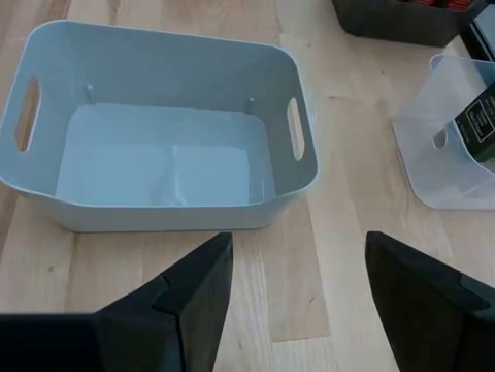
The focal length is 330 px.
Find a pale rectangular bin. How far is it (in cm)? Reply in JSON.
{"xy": [157, 123], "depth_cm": 30.8}
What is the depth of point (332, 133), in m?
0.356
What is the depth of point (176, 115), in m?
0.317
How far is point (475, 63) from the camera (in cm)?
33.7
